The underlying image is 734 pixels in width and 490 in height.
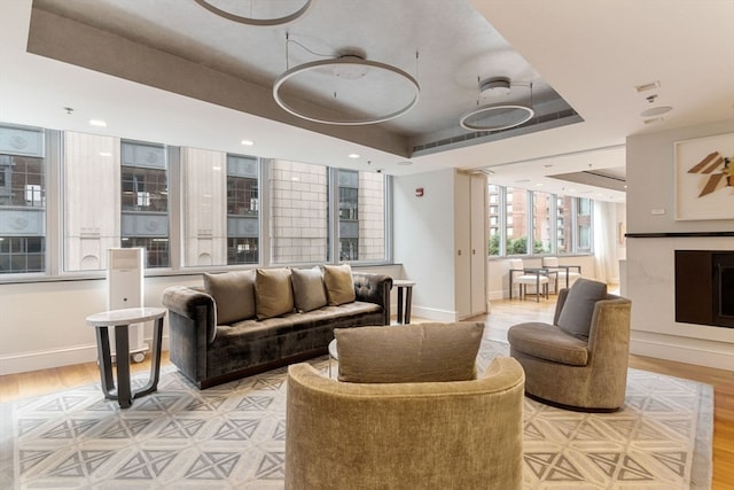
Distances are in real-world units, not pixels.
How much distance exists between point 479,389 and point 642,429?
2.10 metres

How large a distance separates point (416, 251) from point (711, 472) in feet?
14.6

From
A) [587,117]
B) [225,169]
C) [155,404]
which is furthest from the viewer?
[225,169]

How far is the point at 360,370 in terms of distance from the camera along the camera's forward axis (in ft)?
4.10

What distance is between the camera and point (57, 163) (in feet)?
12.4

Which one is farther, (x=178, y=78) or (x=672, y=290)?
(x=672, y=290)

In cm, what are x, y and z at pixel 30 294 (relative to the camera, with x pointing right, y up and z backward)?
(-323, -47, -356)

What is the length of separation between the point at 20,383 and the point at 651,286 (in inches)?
241

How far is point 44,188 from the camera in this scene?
12.2 feet

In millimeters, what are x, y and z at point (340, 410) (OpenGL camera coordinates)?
(-78, -479, -1076)

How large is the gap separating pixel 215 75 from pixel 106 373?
2.51m

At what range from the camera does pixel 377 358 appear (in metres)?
1.25

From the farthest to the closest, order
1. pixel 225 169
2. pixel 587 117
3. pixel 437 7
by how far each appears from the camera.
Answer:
1. pixel 225 169
2. pixel 587 117
3. pixel 437 7

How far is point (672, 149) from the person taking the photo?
150 inches

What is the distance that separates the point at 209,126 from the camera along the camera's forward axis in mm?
3633

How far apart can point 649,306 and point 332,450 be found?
13.9 feet

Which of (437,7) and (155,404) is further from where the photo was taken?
(155,404)

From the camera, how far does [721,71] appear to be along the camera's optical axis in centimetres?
253

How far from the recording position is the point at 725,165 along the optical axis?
11.5 ft

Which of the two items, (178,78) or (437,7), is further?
(178,78)

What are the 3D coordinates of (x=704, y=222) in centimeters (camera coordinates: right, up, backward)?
(334, 23, -367)

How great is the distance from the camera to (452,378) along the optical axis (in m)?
1.28

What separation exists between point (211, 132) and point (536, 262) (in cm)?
764
